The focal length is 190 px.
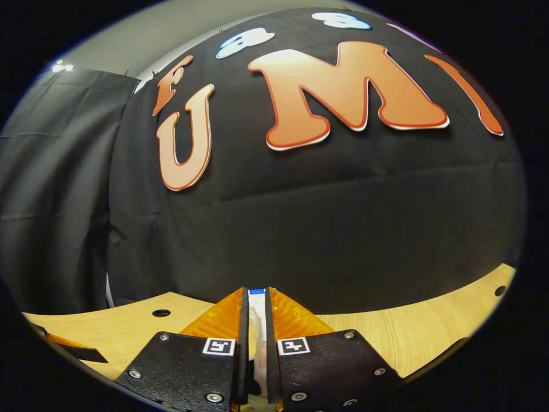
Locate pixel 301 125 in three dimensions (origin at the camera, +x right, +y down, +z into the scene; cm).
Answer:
(5.0, -16.0, 28.9)

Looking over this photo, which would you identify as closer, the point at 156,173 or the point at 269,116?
the point at 269,116

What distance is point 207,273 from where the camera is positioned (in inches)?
16.10

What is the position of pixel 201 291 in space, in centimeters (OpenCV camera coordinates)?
(-19.6, 26.9, 42.5)

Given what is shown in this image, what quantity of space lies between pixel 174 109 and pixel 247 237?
52.0 centimetres

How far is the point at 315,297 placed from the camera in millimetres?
308

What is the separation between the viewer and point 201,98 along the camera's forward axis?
1.288 feet

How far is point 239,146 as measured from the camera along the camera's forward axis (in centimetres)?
34.8

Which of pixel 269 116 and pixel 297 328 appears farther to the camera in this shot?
pixel 269 116

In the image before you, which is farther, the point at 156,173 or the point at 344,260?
the point at 156,173

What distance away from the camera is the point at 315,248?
303 millimetres

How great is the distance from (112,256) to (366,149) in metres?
0.842

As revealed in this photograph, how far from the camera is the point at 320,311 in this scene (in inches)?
11.99

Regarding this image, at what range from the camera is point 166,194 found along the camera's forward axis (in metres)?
0.469

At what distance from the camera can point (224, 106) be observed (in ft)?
1.173

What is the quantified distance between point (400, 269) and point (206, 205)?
427 mm

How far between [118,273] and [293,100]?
0.820 meters

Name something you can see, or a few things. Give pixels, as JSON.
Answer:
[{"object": "toothpaste", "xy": [258, 329]}]
